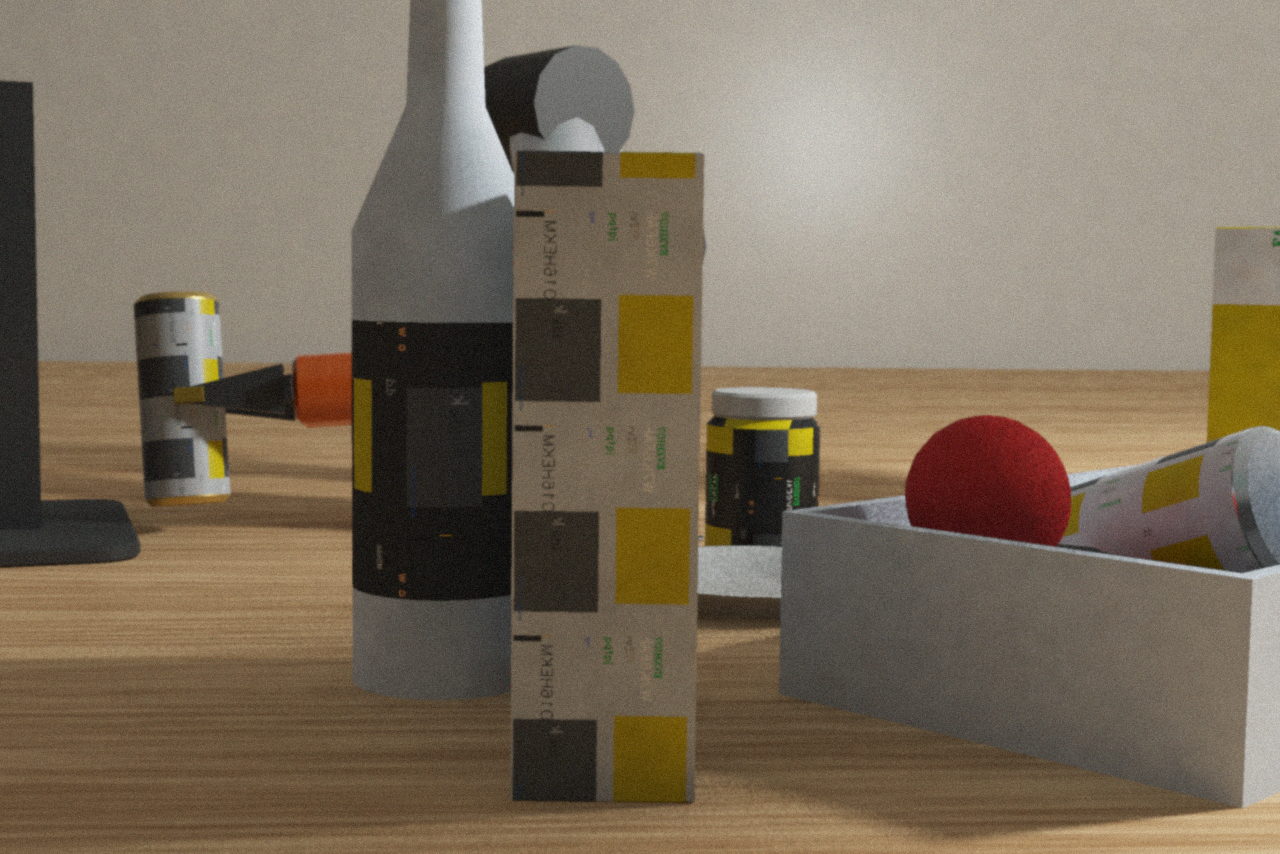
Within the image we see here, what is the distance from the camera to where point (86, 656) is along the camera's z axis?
747 millimetres

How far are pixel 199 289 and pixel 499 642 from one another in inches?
100.51

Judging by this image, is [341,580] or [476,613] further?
[341,580]

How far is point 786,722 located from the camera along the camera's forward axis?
0.651 m

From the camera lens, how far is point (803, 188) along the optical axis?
3.170 metres

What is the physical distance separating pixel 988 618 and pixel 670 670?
139mm

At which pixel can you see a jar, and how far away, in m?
(759, 463), 0.986 m

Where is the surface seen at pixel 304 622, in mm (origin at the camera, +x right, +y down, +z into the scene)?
(-162, 95, 825)

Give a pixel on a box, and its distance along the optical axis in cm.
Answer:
[605,474], 53.9 cm

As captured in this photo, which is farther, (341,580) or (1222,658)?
(341,580)

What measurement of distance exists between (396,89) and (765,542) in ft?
7.464

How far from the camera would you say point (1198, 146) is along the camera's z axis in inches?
126.69

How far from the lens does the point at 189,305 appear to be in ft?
3.523

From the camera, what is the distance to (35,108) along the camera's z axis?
10.022ft

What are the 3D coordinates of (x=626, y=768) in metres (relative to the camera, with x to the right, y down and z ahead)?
(-0.004, 0.110, 0.548)

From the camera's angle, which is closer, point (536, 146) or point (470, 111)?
point (470, 111)

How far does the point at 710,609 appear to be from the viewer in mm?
855

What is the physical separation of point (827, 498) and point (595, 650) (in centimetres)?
78.2

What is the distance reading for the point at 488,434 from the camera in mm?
675
